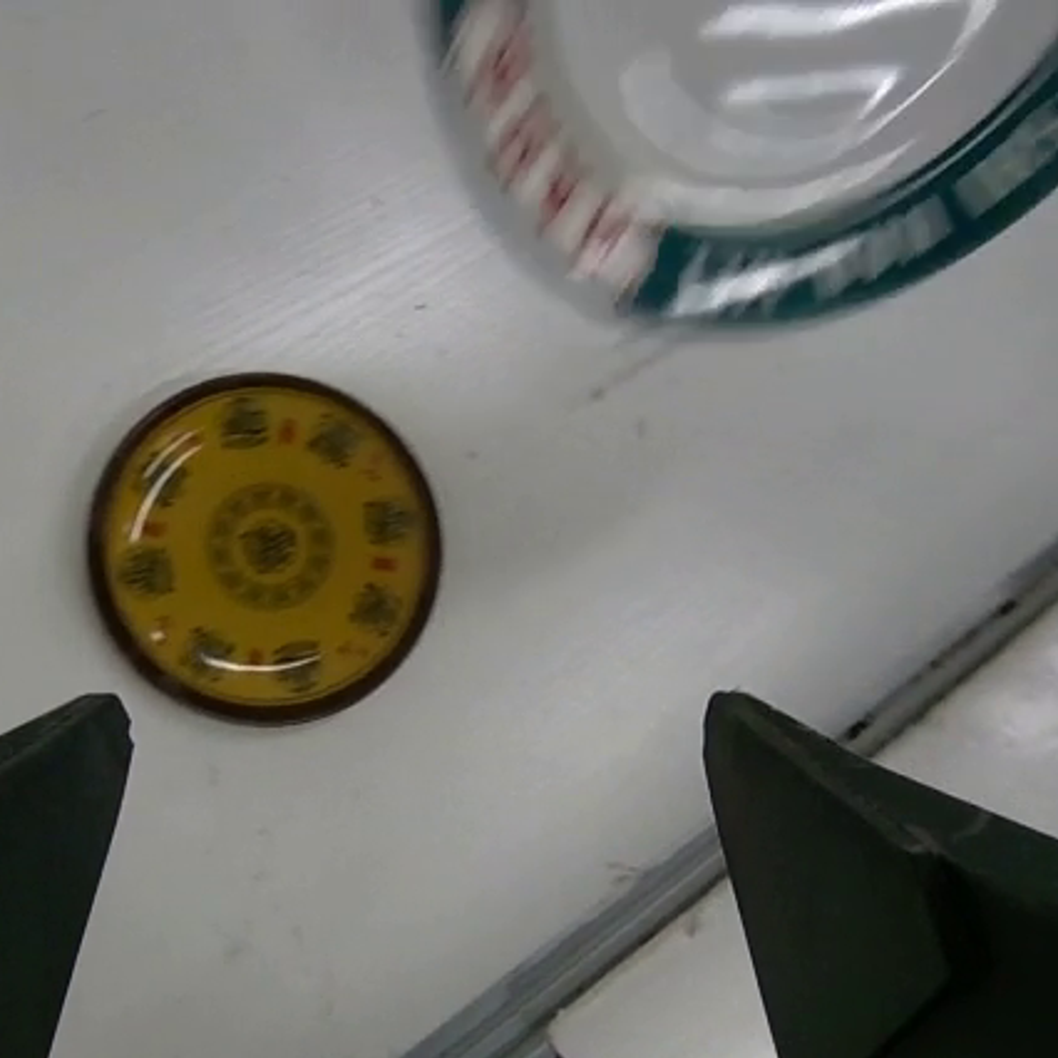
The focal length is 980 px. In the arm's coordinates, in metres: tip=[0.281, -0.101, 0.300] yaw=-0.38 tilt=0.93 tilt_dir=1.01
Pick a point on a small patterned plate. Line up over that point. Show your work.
Small patterned plate: at (266, 522)
Where the gripper would land: (281, 659)
Gap right in the picture ≈ -0.007 m
Gap up in the picture ≈ 0.060 m
Picture right, in the arm's axes = (cos(yaw), sin(yaw)) = (cos(-0.38), sin(-0.38)) = (0.929, -0.371)
Picture up, in the arm's axes = (-sin(yaw), cos(yaw)) = (0.371, 0.929)
Move = gap right × picture right + gap up × picture up = -0.007 × (0.929, -0.371) + 0.060 × (0.371, 0.929) = (0.016, 0.058) m
Target = tip + move = (0.281, -0.101) + (0.016, 0.058) = (0.297, -0.043) m
Length of the move = √(0.016² + 0.058²) = 0.060 m
Already lined up (within 0.02 m)? 0.060 ≥ 0.02, so no
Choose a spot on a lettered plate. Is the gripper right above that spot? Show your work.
Lettered plate: at (718, 160)
Where the gripper would land: (281, 659)
Gap right in the picture ≈ 0.085 m
Gap up in the picture ≈ 0.123 m
Picture right, in the arm's axes = (cos(yaw), sin(yaw)) = (cos(-0.38), sin(-0.38)) = (0.929, -0.371)
Picture up, in the arm's axes = (-sin(yaw), cos(yaw)) = (0.371, 0.929)
Move = gap right × picture right + gap up × picture up = 0.085 × (0.929, -0.371) + 0.123 × (0.371, 0.929) = (0.125, 0.083) m
Target = tip + move = (0.281, -0.101) + (0.125, 0.083) = (0.406, -0.018) m
Length of the move = √(0.125² + 0.083²) = 0.150 m
Lined up (within 0.02 m)? 0.150 ≥ 0.02, so no
